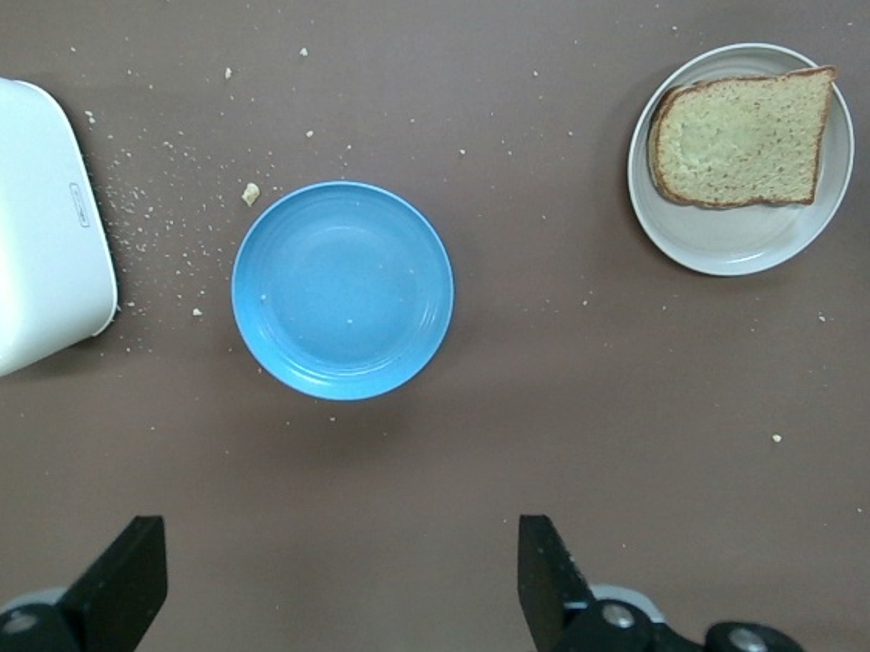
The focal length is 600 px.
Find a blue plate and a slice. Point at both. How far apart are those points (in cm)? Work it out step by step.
Blue plate: at (340, 272), depth ≈ 55.1 cm
Slice: at (736, 141), depth ≈ 51.0 cm
Difference across the image ≈ 36.0 cm
Depth difference = 55.1 − 51.0 = 4.1 cm
Straight-line distance = √(difference across the image² + depth difference²) = √(36.0² + 4.1²) = 36.2 cm
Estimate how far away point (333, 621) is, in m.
0.624
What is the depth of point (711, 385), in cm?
58.0
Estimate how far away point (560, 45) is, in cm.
52.2
